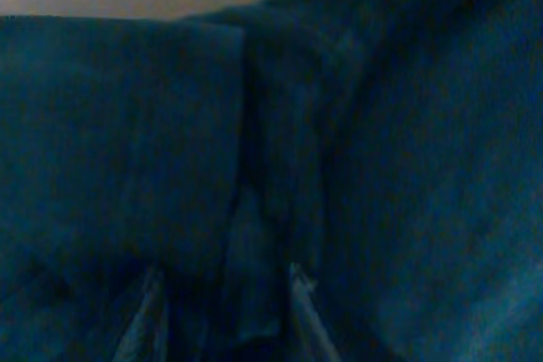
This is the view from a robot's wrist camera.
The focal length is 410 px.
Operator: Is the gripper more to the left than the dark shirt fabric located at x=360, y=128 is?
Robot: yes
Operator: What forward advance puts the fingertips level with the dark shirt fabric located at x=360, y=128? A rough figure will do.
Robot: 3 cm
